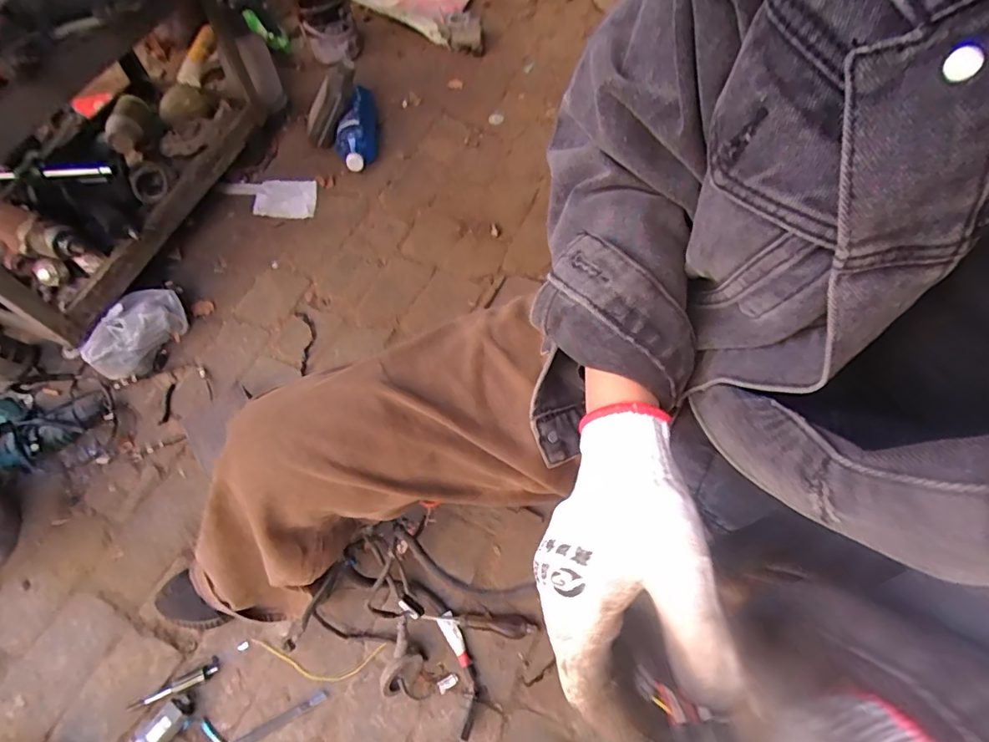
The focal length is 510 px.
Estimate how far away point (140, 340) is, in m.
0.932
